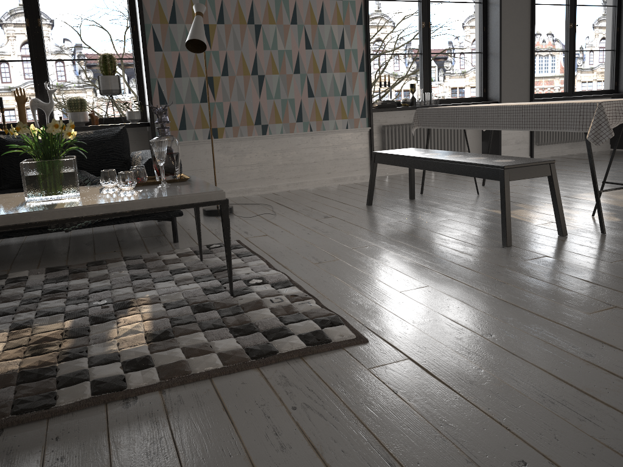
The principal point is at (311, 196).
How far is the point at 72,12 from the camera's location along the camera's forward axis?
3206 centimetres

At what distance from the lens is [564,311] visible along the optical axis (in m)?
2.11

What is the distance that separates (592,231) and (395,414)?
237cm

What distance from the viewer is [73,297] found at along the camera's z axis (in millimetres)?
2567

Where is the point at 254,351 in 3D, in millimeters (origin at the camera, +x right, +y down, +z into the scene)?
(-200, 537, 1872)

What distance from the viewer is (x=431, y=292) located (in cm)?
240

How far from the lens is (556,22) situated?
46.4 meters

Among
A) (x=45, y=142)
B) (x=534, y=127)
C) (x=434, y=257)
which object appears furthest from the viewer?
(x=534, y=127)

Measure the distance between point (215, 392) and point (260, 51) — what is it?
423 centimetres

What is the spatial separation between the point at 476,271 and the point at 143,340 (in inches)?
62.7

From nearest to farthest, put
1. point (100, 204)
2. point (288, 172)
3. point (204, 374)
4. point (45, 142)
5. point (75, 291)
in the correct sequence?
point (204, 374) → point (100, 204) → point (45, 142) → point (75, 291) → point (288, 172)

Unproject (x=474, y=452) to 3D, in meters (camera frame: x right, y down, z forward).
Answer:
(0.40, 0.62, 1.30)

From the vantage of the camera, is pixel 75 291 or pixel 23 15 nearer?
pixel 75 291

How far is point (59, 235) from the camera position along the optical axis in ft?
13.4

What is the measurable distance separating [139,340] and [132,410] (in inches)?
18.0

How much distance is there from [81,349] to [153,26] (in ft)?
12.1

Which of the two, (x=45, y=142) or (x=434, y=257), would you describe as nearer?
(x=45, y=142)

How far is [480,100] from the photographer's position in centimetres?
670

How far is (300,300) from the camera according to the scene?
2.32 meters

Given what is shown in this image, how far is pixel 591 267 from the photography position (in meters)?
2.63

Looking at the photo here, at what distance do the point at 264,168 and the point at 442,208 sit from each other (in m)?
2.01

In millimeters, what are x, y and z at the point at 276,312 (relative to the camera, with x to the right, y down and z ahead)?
(-143, 473, 2203)

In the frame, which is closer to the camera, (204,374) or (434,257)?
(204,374)
